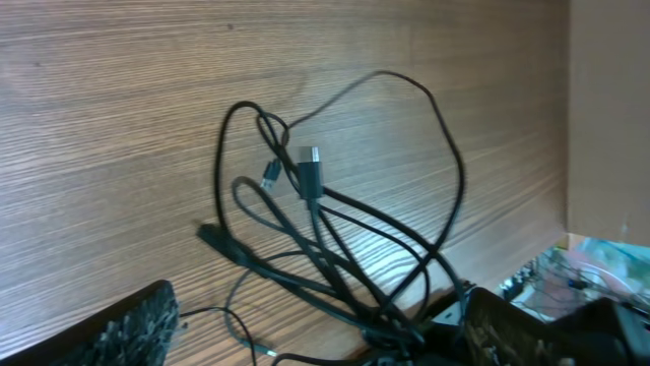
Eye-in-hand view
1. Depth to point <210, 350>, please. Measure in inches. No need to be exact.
14 inches
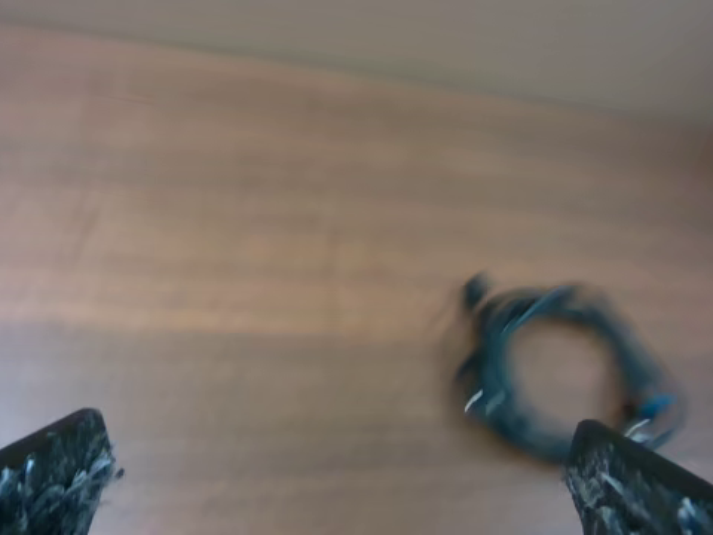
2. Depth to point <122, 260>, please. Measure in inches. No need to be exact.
12 inches
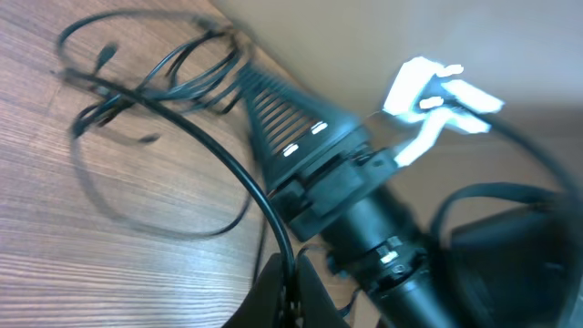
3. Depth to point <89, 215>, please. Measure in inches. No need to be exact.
16 inches
